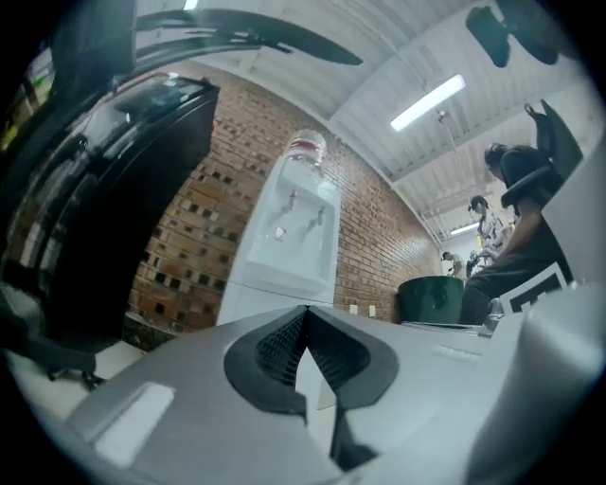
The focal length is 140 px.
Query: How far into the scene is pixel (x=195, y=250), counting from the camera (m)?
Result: ~0.557 metres
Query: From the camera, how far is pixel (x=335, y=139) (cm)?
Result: ~160.4 centimetres
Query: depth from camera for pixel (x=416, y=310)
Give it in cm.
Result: ~108.3 centimetres
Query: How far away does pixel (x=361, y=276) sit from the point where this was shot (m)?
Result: ~1.111 metres
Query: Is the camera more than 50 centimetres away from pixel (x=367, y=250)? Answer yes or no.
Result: yes
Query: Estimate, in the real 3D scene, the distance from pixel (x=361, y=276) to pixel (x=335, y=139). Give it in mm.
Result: ~1677 millimetres
